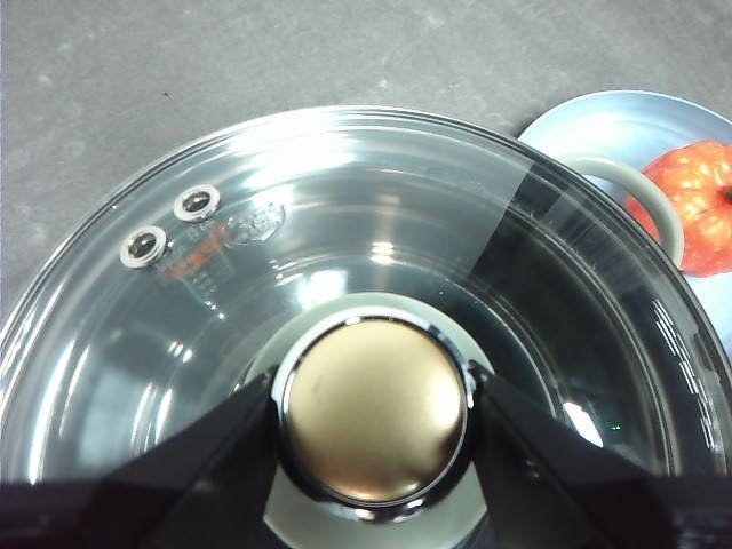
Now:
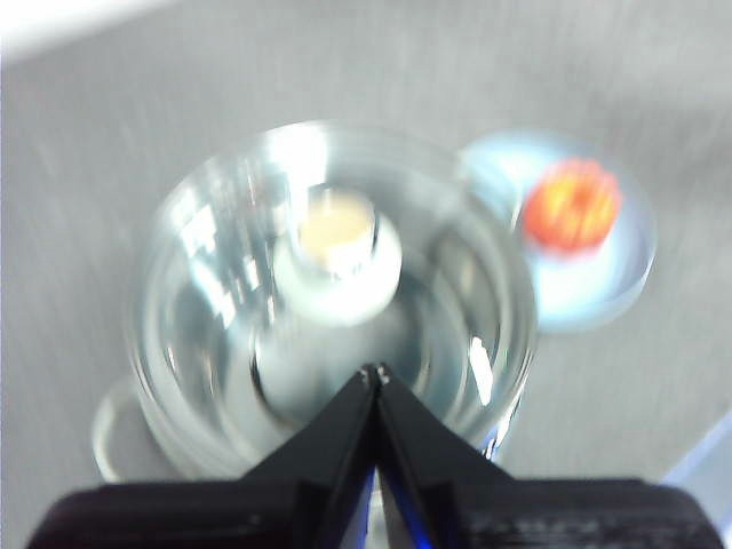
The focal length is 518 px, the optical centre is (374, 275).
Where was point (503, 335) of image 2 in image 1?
hidden
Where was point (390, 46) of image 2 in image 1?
out of view
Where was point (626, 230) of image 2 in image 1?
out of view
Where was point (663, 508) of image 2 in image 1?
on the gripper
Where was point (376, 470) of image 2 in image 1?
on the gripper
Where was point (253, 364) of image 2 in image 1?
hidden
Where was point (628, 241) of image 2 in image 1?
out of view
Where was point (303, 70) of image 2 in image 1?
out of view
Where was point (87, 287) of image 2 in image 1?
out of view
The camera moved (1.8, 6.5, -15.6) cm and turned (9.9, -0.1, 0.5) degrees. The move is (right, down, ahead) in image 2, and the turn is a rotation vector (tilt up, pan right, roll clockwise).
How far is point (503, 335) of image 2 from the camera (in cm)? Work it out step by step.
In image 1: hidden, so can't triangulate
Estimated depth: about 32.2 cm
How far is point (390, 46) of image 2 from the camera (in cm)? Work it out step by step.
In image 1: out of view, so can't triangulate
Estimated depth: about 64.7 cm
